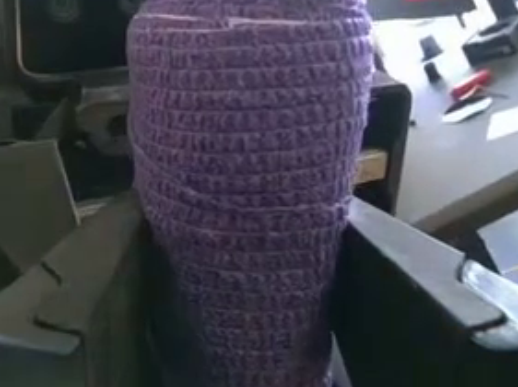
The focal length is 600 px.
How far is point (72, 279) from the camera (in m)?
0.07
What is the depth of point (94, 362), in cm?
6.4
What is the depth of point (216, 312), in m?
0.09
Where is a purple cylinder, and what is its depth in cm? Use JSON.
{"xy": [249, 48], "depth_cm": 8.0}
